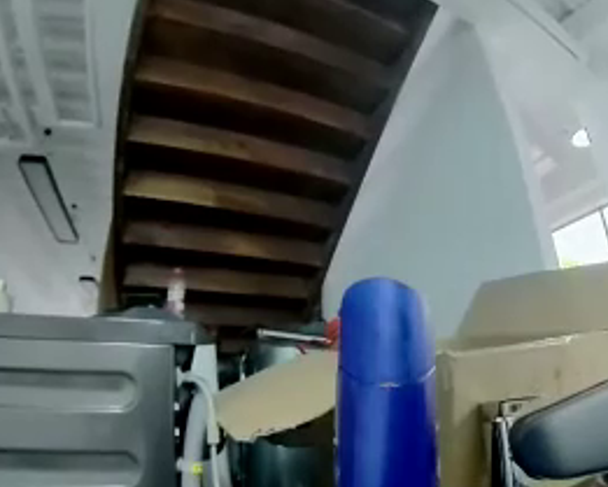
the spot at pixel <387, 133> or the spot at pixel <448, 59> in front: the spot at pixel <448, 59>
measured distance the spot at pixel <178, 203> to the spot at pixel <387, 133>: 1.20 meters
the spot at pixel <222, 257> depth: 2.20 meters
3D dist the spot at pixel <222, 257> to the spot at pixel <224, 220>: 0.24 meters
